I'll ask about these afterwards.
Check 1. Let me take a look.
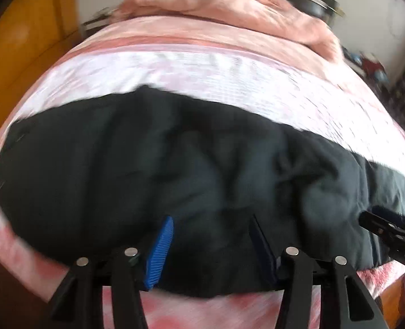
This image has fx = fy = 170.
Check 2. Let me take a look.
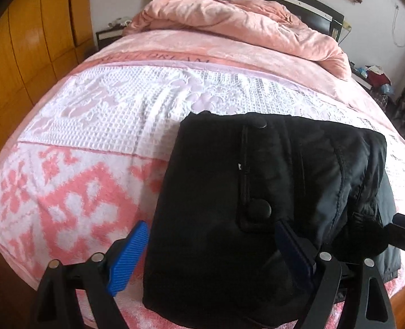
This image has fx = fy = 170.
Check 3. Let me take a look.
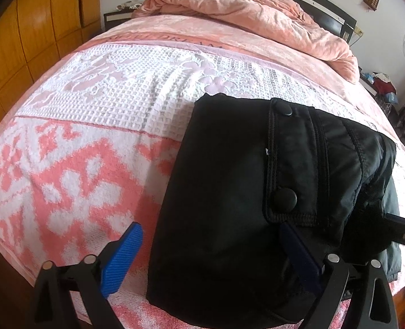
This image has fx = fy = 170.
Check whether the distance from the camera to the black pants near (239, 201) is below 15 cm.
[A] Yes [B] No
[A] Yes
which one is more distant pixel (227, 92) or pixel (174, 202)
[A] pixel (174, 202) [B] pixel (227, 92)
[B] pixel (227, 92)
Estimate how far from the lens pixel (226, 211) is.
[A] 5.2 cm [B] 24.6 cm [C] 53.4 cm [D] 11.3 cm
[D] 11.3 cm
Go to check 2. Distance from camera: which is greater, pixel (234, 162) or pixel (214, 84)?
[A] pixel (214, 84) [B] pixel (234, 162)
[A] pixel (214, 84)
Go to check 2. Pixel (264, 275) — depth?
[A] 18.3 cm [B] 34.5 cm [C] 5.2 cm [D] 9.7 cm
[D] 9.7 cm
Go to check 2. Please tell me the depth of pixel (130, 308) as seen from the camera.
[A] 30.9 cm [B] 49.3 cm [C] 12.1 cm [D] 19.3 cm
[C] 12.1 cm
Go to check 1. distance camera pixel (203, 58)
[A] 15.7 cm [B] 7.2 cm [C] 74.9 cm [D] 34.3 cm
[D] 34.3 cm
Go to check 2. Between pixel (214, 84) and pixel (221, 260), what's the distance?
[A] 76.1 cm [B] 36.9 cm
[B] 36.9 cm
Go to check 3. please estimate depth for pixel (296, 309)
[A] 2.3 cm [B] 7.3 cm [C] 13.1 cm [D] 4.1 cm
[B] 7.3 cm
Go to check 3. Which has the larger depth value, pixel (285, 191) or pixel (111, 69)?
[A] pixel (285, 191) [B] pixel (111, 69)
[B] pixel (111, 69)
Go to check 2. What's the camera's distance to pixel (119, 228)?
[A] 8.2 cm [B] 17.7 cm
[B] 17.7 cm
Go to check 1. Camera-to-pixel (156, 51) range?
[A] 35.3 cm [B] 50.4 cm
[A] 35.3 cm
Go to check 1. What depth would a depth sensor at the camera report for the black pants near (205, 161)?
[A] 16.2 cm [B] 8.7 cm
[A] 16.2 cm
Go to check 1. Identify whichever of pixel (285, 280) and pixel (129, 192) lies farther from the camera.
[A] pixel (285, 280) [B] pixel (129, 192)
[B] pixel (129, 192)
